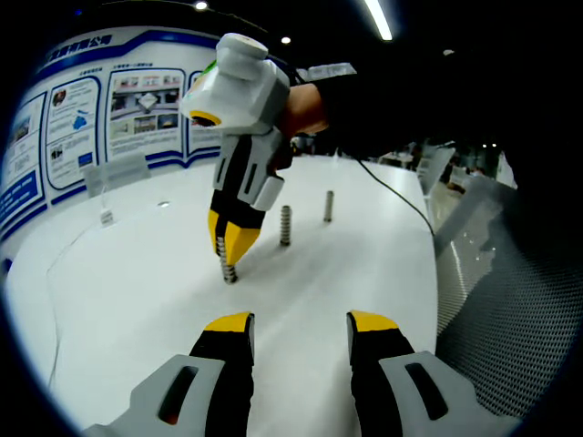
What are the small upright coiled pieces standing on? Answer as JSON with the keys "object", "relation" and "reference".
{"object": "small upright coiled pieces", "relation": "on", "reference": "white table"}

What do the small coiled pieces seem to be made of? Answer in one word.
Metal

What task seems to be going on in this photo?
Picking up or placing small springs

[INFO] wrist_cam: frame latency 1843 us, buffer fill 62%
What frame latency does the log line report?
1843 us

Pick the farther one: the spring at pixel <226, 266> or point <217, 150>.
Point <217, 150>

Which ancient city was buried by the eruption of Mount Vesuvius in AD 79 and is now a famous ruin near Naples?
Pompeii

